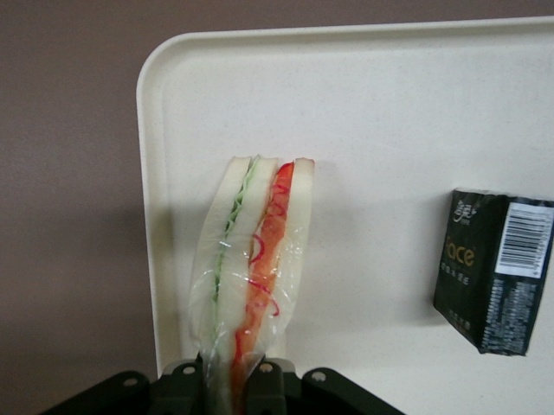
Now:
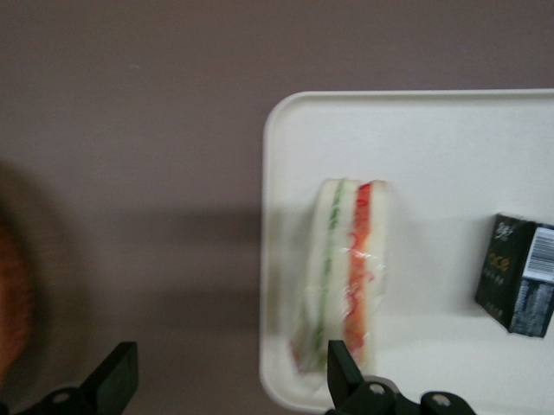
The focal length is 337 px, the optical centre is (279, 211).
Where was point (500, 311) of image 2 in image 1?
[467, 323]
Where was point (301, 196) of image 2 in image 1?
[197, 183]
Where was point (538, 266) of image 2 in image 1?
[514, 258]
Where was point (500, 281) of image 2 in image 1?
[464, 281]
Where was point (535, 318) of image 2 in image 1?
[513, 331]
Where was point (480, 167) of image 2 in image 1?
[429, 130]
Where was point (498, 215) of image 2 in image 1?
[455, 192]
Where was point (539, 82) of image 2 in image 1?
[494, 13]
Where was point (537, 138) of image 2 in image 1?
[495, 89]
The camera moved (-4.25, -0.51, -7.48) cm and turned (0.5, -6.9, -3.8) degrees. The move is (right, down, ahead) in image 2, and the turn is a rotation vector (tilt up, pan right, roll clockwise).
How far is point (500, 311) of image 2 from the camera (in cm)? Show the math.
Same point in image 1: (467, 323)
Lens distortion: small
With the camera's turn undone = (467, 323) rotated by (-0.5, 6.9, 3.8) degrees = (516, 350)
Shift in y = 350 - 311 = 39 px
Pixels from centre = 350 - 211 = 139 px
Depth = (focal length · move down - pixels from centre · move ahead) / shift = (337 · (-0.51) - 139 · (-7.48)) / 39 = (-171.87 - (-1039.72)) / 39 = 867.85 / 39 = 22.3 cm
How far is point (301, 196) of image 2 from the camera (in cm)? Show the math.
Same point in image 1: (197, 183)
Lens distortion: small
With the camera's turn undone = (197, 183) rotated by (-0.5, 6.9, 3.8) degrees = (241, 183)
Shift in x = 241 - 301 = -60 px
Pixels from centre = 241 - 279 = -38 px
Depth = (focal length · move right - pixels from centre · move ahead) / shift = (337 · (-4.25) - (-38) · (-7.48)) / (-60) = (-1432.25 - 284.24) / (-60) = -1716.49 / (-60) = 28.6 cm
